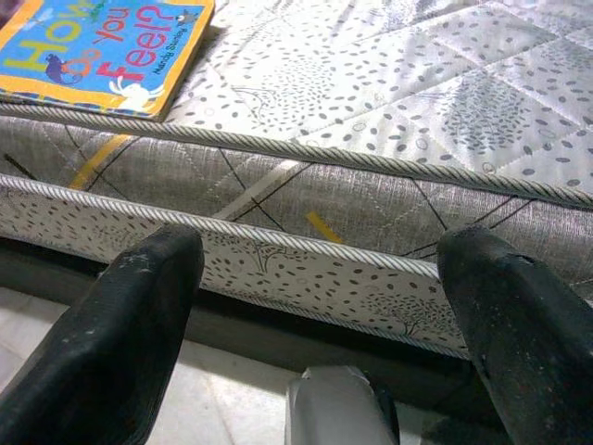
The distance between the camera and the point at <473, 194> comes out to 247 millimetres.
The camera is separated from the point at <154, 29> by 364 millimetres.
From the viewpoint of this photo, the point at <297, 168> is 274 millimetres away.
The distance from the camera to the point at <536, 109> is 289 millimetres.
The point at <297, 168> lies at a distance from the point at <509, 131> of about 158 millimetres.
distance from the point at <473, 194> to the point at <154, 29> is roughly 327 millimetres
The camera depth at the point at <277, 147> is 278 millimetres.
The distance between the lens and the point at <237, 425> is 535 millimetres.
